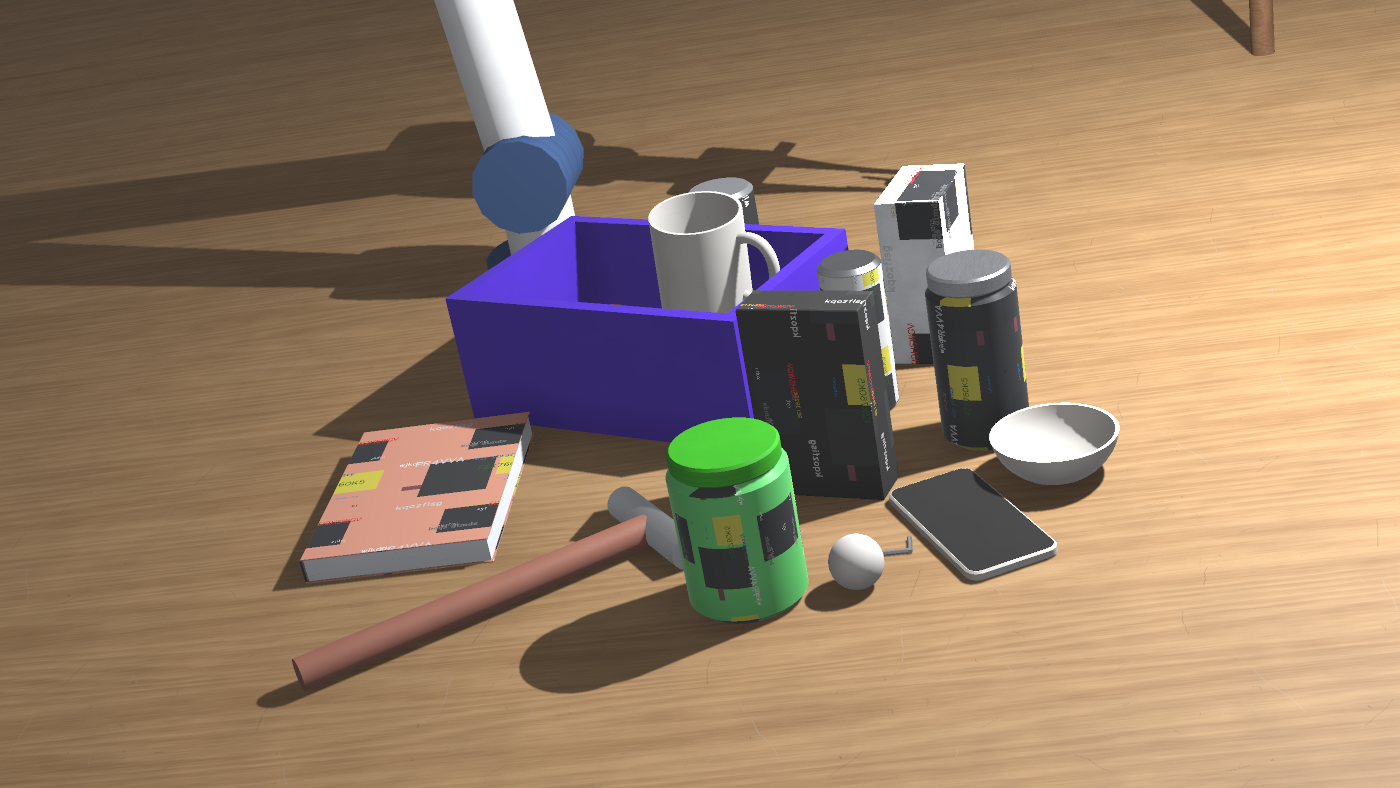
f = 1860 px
dist the bowl at 1055,441 to the surface at 1381,730 = 0.42 meters
dist the jar at 736,520 to the hammer at 498,590 = 0.21 meters
dist the ball at 856,561 to the surface at 733,351 = 0.27 meters
